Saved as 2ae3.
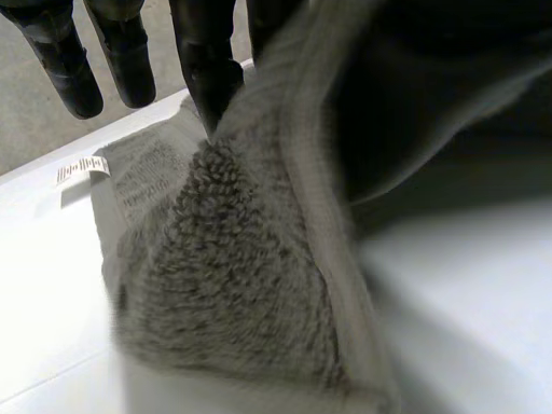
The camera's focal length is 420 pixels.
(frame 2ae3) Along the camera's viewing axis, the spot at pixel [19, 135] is 23.7 inches out.
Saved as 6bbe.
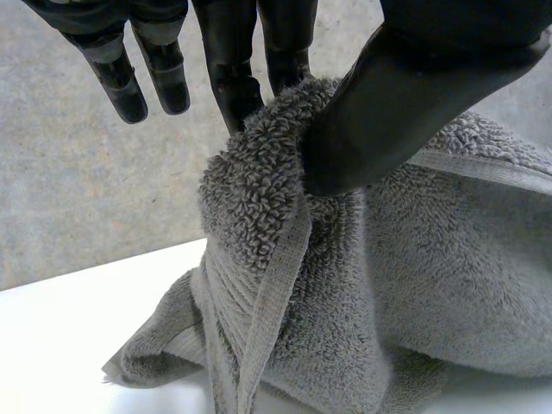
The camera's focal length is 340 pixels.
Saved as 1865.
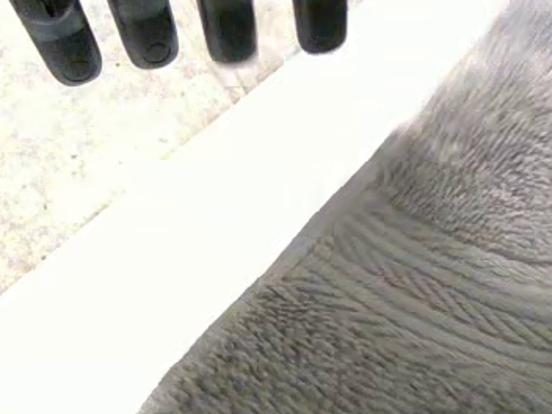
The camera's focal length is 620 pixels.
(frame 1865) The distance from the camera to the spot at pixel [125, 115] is 21.5 inches.
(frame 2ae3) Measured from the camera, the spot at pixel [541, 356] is 5.8 inches away.
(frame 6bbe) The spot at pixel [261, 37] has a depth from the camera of 27.0 inches.
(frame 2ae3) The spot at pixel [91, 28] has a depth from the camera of 23.2 inches.
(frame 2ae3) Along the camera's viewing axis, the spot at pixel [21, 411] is 7.4 inches out.
